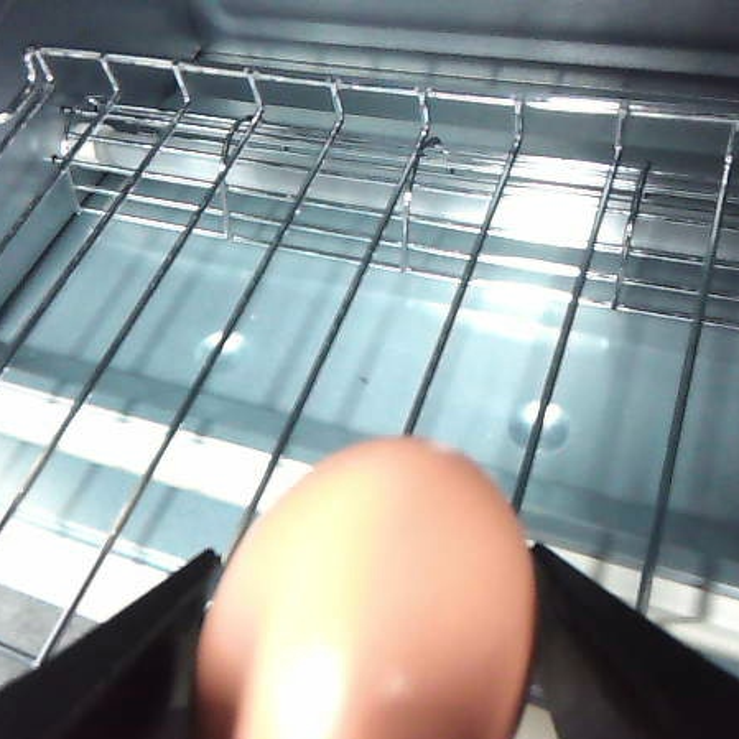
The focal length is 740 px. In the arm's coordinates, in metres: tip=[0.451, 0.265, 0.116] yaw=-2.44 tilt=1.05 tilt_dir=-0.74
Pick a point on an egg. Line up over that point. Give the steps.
Egg: at (366, 624)
Where the gripper would land: (377, 570)
Error right in the image ≈ 0.004 m
Error up in the image ≈ -0.019 m
Image right, in the arm's axes = (cos(yaw), sin(yaw)) = (cos(-2.44), sin(-2.44)) = (-0.764, -0.645)
Image up, in the arm's axes = (-sin(yaw), cos(yaw)) = (0.645, -0.764)
Move = error right × image right + error up × image up = 0.004 × (-0.764, -0.645) + (-0.019) × (0.645, -0.764) = (-0.015, 0.012) m
Target = tip + move = (0.451, 0.265) + (-0.015, 0.012) = (0.436, 0.277) m
Distance to move = √((-0.015)² + 0.012²) = 0.019 m
Already lined up (within 0.02 m)? 0.019 < 0.02, so yes
